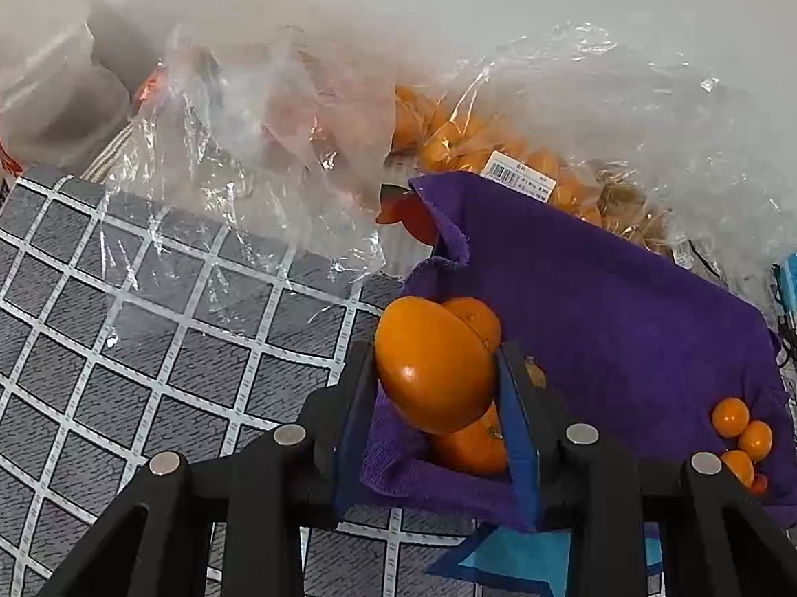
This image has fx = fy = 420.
For my lab report, what is the width of the smooth egg-shaped orange fruit near (434, 366) (meters)? No need to be exact.
=> 0.03 m
What's the camera depth reading for the purple towel near (641, 345)?
A. 0.59 m
B. 0.41 m
C. 0.28 m
D. 0.86 m
=> C. 0.28 m
In three-dimensional space, how far apart are the purple towel near (641, 345) and the smooth egg-shaped orange fruit near (434, 366)?
A. 0.24 m
B. 0.11 m
C. 0.05 m
=> A. 0.24 m
